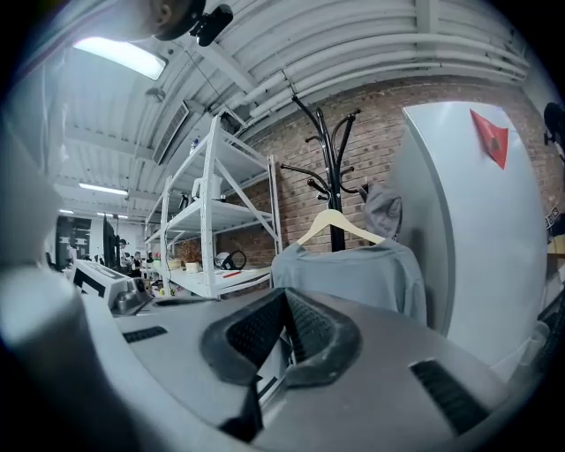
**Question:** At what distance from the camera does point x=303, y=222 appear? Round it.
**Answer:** roughly 1.07 m

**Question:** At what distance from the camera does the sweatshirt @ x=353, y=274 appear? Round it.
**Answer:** roughly 0.31 m

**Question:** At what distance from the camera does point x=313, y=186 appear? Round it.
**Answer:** roughly 0.40 m

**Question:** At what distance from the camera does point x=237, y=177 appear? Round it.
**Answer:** roughly 1.25 m

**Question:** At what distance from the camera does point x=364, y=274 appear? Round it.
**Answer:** roughly 0.30 m

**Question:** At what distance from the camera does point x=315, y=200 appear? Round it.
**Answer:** roughly 1.02 m

